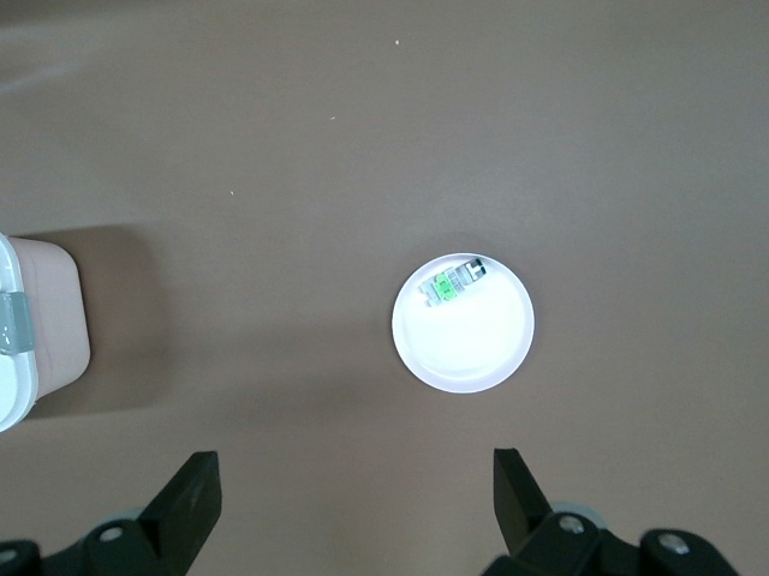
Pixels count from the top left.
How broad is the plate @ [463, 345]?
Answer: 7.3 inches
